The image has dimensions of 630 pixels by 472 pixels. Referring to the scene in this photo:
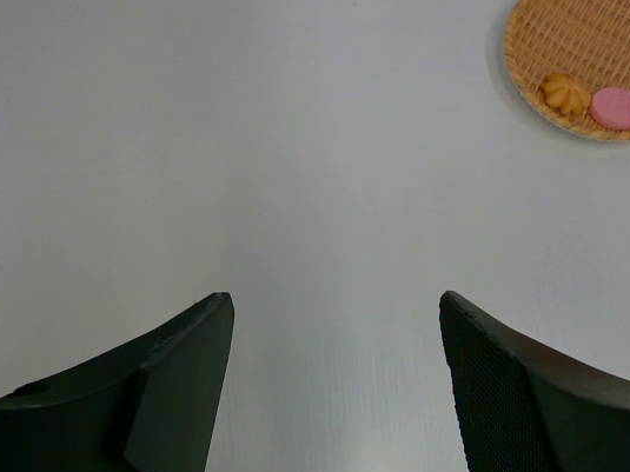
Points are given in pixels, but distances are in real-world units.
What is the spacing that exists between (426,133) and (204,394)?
350 millimetres

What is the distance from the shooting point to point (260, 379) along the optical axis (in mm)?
364

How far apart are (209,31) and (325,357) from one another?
1.077 ft

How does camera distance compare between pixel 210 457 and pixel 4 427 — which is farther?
pixel 210 457

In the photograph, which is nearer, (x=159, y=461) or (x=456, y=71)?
(x=159, y=461)

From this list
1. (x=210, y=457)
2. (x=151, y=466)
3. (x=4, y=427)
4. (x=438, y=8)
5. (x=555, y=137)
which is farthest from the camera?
(x=438, y=8)

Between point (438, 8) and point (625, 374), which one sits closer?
point (625, 374)

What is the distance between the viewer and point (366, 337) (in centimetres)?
36.9

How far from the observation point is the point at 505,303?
0.371m

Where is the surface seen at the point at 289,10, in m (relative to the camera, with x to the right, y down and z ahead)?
(-0.025, -0.222, 0.455)

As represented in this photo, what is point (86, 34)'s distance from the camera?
1.501 ft

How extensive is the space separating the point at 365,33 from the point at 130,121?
238mm

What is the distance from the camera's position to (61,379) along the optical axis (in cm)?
8.1

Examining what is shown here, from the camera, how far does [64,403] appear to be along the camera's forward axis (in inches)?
2.48

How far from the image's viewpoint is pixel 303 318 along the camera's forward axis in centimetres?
37.5

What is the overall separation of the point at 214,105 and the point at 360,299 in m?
0.223

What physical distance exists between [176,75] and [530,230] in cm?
35.2

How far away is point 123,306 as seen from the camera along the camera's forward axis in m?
0.384

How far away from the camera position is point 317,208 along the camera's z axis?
40.0 centimetres

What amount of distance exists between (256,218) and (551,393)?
1.127ft

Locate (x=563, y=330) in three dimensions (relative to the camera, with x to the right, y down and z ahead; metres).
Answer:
(0.202, 0.077, 0.363)

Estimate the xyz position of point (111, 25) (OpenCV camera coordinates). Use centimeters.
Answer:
(-20.0, -20.7, 45.9)

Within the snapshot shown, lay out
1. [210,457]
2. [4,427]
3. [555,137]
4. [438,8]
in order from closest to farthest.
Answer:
[4,427] → [210,457] → [555,137] → [438,8]
